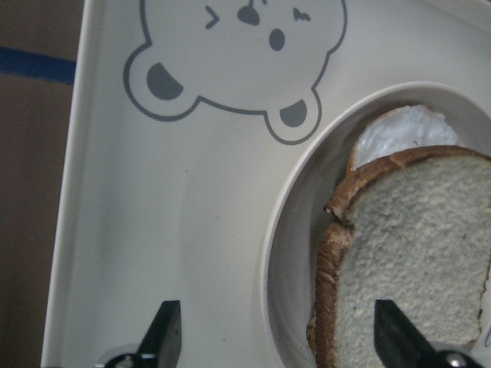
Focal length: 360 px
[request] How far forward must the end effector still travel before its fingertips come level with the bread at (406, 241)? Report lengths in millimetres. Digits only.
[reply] 23
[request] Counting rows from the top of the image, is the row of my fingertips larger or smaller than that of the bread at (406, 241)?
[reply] larger
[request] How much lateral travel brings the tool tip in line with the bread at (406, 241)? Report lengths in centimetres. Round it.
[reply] right by 7
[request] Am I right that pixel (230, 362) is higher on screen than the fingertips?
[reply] no
